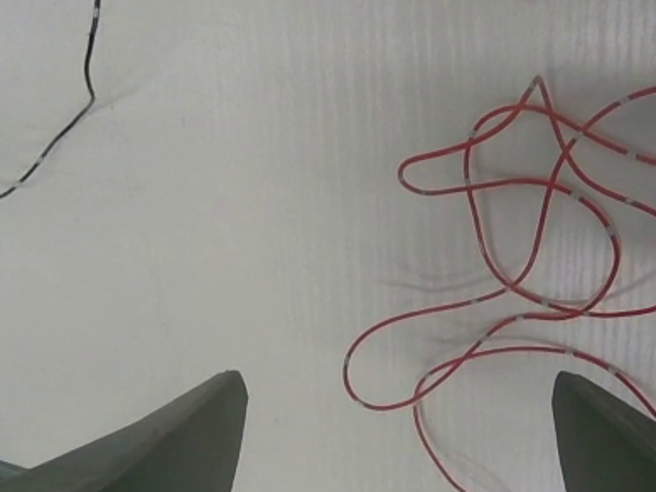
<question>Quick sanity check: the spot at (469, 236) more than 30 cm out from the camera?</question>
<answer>no</answer>
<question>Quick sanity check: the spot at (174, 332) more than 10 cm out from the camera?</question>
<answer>yes</answer>
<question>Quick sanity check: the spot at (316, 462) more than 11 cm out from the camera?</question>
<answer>yes</answer>
